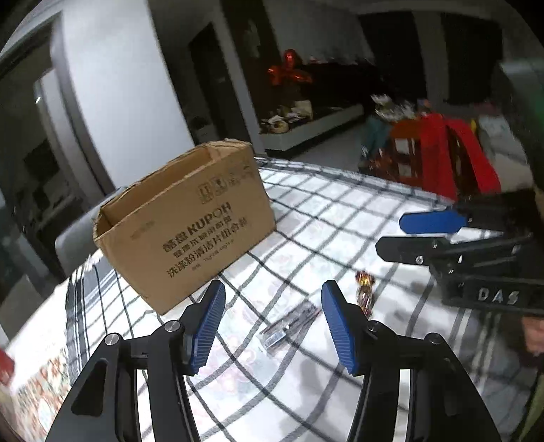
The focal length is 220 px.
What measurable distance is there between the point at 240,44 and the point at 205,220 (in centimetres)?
264.4

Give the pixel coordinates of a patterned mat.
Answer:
(36, 377)

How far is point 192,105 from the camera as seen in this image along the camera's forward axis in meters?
3.07

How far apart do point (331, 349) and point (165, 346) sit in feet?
0.59

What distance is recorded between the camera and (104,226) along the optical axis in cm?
25.4

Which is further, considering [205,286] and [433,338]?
[205,286]

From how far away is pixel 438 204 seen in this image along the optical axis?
0.30 metres

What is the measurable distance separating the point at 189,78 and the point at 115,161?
2679mm

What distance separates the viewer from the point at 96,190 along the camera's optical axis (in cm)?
107.5

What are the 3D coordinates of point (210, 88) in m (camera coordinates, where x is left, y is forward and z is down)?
(0.920, 2.755, -2.013)

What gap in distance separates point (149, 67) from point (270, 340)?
5.004 feet

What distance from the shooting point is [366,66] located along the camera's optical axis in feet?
10.07

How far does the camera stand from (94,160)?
939 millimetres

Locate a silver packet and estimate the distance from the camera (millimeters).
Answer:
(290, 323), 209 millimeters

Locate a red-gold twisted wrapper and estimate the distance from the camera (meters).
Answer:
[365,292], 0.209 meters

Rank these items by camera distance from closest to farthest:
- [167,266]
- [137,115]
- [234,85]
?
[167,266] → [137,115] → [234,85]

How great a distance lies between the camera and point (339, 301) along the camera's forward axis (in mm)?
94

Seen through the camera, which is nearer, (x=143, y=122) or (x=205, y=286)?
(x=205, y=286)

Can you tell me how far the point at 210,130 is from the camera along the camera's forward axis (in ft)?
10.82

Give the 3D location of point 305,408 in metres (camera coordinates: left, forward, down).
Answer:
(-0.031, 0.142, 0.171)

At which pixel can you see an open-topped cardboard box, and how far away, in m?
[191, 229], 0.259 m
